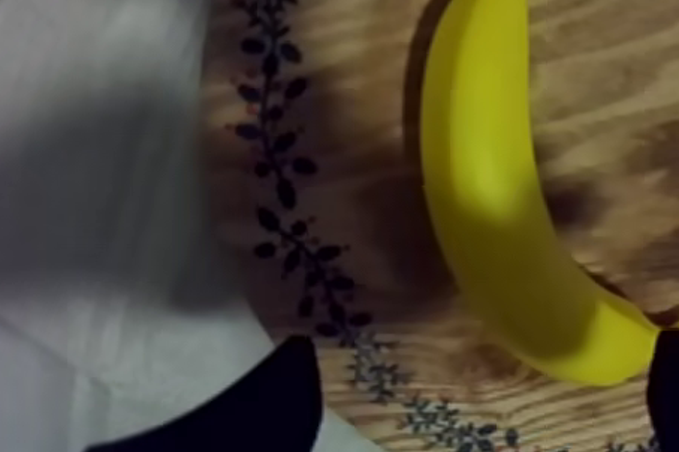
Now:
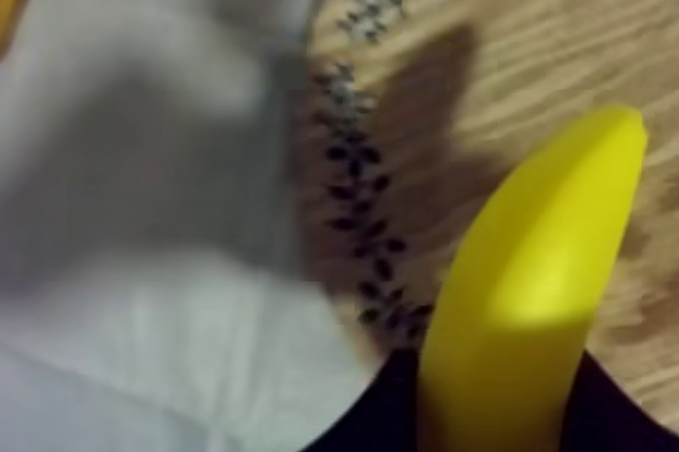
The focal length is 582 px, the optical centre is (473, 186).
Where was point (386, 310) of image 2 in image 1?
[284, 247]
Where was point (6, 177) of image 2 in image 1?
out of view
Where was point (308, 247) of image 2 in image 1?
[205, 158]
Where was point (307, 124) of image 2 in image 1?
[224, 10]
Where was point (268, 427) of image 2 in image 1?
[144, 379]
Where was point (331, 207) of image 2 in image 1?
[237, 111]
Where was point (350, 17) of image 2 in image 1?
out of view
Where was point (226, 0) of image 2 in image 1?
out of view
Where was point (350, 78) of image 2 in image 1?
out of view
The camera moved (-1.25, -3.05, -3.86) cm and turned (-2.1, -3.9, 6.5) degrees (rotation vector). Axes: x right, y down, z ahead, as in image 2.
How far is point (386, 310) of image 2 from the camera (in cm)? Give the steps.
In image 1: (284, 247)
Lens distortion: too large to triangulate
Estimated depth ≈ 23.2 cm
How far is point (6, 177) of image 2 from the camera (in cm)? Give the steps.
In image 1: out of view, so can't triangulate
Estimated depth ≈ 20.4 cm
